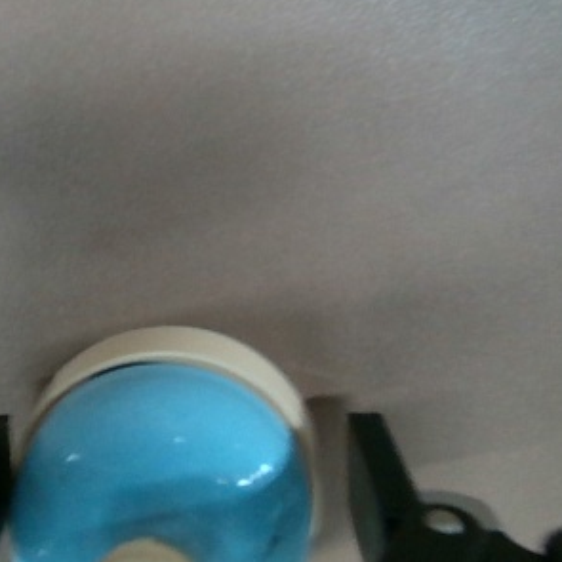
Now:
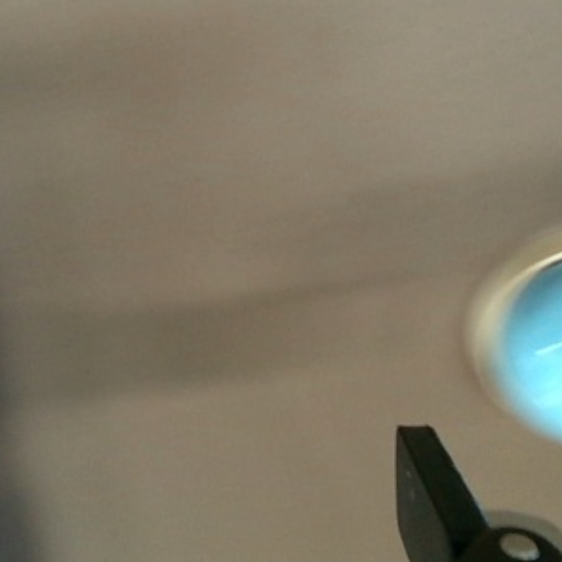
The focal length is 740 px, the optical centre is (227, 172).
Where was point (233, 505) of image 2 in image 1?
out of view
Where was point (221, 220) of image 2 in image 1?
out of view
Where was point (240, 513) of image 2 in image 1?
out of view
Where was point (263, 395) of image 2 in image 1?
out of view
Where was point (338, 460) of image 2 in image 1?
out of view
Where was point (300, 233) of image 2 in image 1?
out of view
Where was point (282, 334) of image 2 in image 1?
out of view
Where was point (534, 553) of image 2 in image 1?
on the gripper
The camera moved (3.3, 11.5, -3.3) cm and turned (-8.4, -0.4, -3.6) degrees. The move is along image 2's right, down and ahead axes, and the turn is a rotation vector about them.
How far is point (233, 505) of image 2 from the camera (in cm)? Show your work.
In image 1: out of view, so can't triangulate
Depth: about 26.2 cm
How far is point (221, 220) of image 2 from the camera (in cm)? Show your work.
In image 1: out of view, so can't triangulate
Depth: about 23.0 cm
